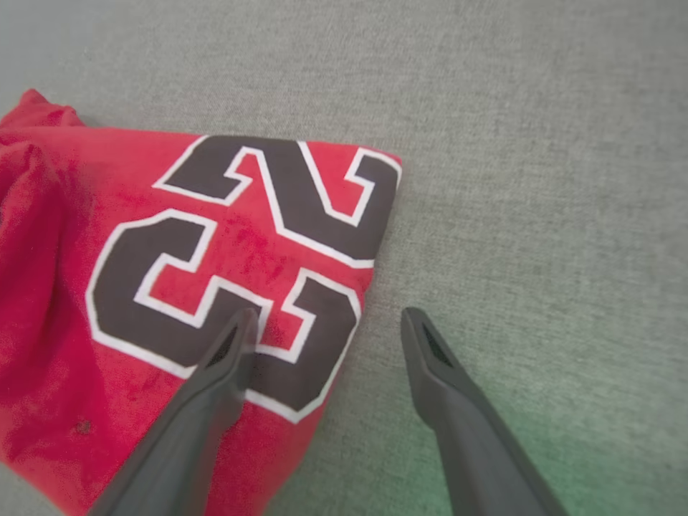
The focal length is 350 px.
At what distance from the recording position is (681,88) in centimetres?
12.1

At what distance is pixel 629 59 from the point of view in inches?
5.08

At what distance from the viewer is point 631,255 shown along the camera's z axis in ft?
0.346

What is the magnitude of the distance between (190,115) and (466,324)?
15.8cm

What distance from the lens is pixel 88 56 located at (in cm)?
22.6

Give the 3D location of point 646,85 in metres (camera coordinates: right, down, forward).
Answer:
(0.104, -0.060, 0.124)

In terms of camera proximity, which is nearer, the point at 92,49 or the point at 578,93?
the point at 578,93

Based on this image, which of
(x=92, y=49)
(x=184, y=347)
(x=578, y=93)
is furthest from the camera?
(x=92, y=49)

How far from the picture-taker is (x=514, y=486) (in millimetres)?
57

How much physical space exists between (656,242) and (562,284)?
0.029m

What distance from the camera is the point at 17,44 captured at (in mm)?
274

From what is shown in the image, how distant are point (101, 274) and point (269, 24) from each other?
15.9 centimetres

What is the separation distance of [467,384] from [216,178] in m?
0.092

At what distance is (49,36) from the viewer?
26.0 cm

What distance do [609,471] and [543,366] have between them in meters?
0.028

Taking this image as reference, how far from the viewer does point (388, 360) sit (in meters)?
0.111

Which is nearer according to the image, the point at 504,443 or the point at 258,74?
the point at 504,443

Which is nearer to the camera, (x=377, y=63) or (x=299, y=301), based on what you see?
(x=299, y=301)

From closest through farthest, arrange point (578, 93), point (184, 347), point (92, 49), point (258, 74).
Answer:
point (184, 347)
point (578, 93)
point (258, 74)
point (92, 49)

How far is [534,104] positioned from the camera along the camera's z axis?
12.9cm

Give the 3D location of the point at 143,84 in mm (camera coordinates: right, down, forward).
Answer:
(-115, -100, 191)

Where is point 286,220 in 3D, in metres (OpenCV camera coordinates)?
(-0.017, -0.011, 0.104)
